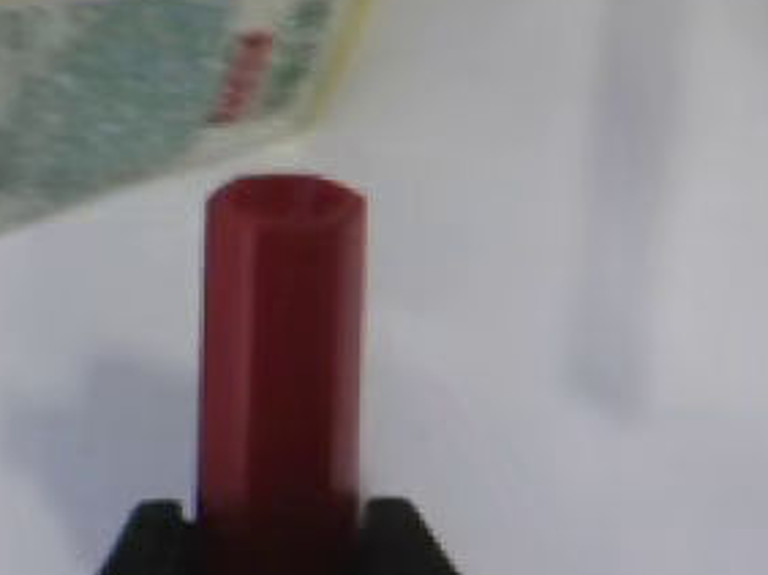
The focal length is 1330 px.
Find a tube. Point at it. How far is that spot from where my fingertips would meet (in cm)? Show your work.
Where the fingertips would meet: at (265, 540), depth ≈ 12.1 cm
Tube: at (279, 366), depth ≈ 9.9 cm
Ahead = object depth − fingertip depth = 9.9 − 12.1 = -2.2 cm
Right of the fingertips ≈ 0.1 cm
Down from the fingertips ≈ -1.8 cm
Straight-line distance = √(ahead² + right² + down²) = √((-2.2)² + 0.1² + (-1.8)²) = 2.8 cm
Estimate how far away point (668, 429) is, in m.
0.239
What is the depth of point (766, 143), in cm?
21.3
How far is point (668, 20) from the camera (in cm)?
21.7
